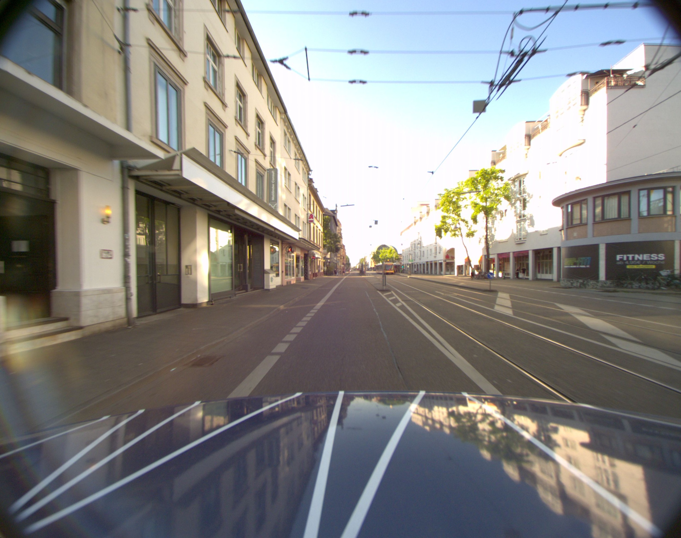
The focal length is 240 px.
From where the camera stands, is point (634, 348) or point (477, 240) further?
point (477, 240)

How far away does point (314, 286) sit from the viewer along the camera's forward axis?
68.4 ft

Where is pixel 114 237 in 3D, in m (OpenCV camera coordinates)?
(-5.27, -0.80, 5.56)

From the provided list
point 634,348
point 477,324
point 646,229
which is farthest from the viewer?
point 646,229

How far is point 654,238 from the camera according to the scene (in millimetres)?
13782

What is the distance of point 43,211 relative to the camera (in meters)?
4.65

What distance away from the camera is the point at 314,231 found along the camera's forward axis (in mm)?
33289

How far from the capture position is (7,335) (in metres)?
4.18

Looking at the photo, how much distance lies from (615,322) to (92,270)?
18823 millimetres

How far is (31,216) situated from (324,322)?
667 centimetres

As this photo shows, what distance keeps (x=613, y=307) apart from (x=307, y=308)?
18.2 m

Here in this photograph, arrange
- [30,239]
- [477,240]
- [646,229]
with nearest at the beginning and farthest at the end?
1. [30,239]
2. [646,229]
3. [477,240]

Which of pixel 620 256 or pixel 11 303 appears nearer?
pixel 11 303

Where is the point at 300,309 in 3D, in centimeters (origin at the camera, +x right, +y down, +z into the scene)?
(-179, 162, 1023)

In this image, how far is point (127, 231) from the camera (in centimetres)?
589

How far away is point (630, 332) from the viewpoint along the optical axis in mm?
8989

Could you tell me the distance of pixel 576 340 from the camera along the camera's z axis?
24.4 ft

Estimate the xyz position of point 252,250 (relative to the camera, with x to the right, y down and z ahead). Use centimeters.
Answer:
(-538, -125, 1439)

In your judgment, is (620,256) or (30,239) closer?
(30,239)

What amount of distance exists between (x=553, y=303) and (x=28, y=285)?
25138mm

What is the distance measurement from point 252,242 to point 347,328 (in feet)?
39.6

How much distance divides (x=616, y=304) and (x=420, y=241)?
5913 centimetres

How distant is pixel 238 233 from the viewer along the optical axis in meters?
12.7
